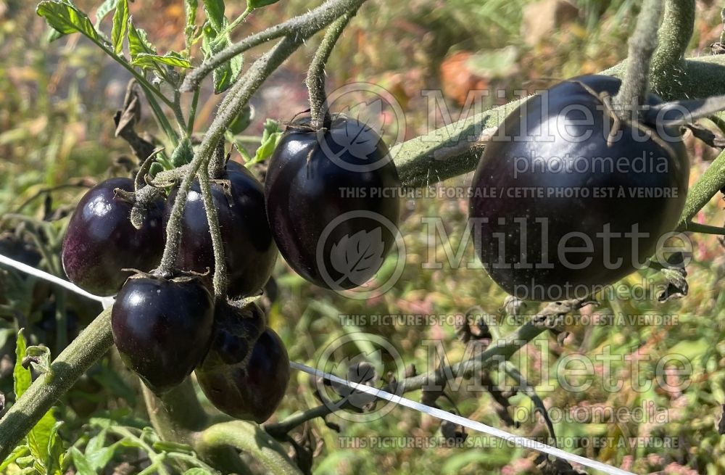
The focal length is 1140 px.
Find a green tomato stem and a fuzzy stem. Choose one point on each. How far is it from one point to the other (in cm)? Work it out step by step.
Green tomato stem: at (214, 236), depth ≈ 27.0 cm
Fuzzy stem: at (217, 135), depth ≈ 25.8 cm
Offset across the image ≈ 2.3 cm
Depth offset = 27.0 − 25.8 = 1.2 cm
Straight-line distance = √(offset across the image² + depth offset²) = √(2.3² + 1.2²) = 2.6 cm
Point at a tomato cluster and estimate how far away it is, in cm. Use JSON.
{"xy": [358, 233], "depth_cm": 29.4}
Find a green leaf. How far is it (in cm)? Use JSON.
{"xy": [19, 370], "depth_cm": 31.4}
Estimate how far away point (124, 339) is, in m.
0.271
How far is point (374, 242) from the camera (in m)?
0.300
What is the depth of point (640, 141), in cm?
25.3
